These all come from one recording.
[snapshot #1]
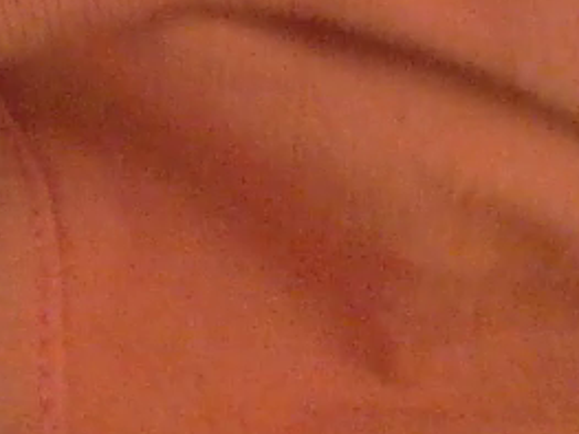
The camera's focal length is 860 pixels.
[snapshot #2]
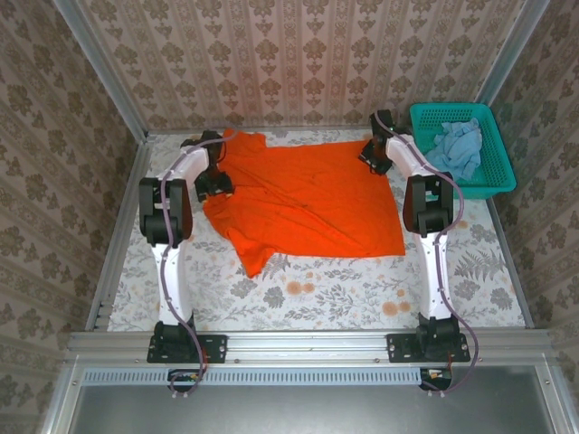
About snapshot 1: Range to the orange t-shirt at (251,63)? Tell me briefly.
Roughly 6.9 cm from the viewpoint.
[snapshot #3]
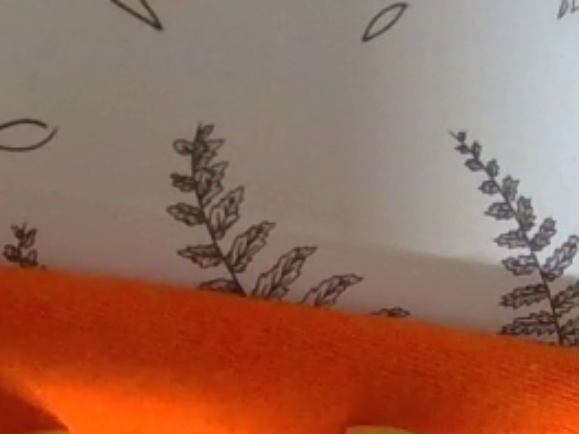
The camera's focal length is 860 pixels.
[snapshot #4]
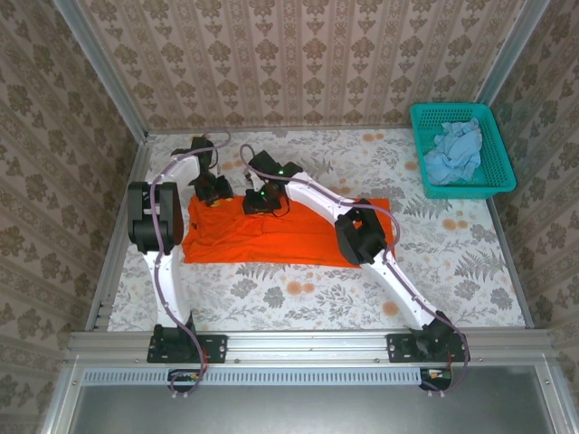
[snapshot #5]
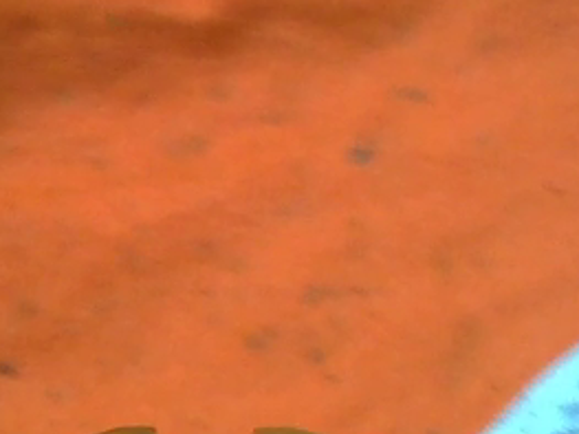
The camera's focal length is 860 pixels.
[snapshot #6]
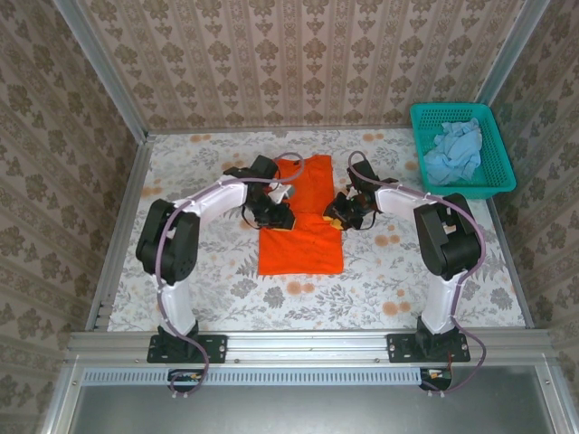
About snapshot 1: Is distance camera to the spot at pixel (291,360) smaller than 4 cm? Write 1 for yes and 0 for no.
0
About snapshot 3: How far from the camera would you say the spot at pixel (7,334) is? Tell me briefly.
The camera is 8.0 cm from the spot at pixel (7,334).
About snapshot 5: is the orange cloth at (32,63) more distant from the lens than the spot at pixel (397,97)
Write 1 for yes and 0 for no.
0
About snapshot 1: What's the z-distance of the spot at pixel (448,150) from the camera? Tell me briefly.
The spot at pixel (448,150) sits about 7.2 cm away.
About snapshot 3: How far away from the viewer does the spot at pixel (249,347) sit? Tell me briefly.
8.8 cm from the camera.
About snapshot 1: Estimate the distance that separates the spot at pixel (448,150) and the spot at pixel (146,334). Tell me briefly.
2.8 cm or so.
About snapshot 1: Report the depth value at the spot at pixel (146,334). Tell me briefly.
6.5 cm or so.
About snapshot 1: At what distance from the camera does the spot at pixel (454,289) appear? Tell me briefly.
Somewhere near 7.5 cm.
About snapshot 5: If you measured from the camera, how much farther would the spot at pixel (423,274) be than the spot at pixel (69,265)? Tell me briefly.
Roughly 5.7 cm farther from the camera.
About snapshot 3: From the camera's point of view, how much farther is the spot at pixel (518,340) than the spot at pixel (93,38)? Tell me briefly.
by 3.2 cm
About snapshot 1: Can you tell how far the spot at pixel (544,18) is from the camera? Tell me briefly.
7.1 cm from the camera.
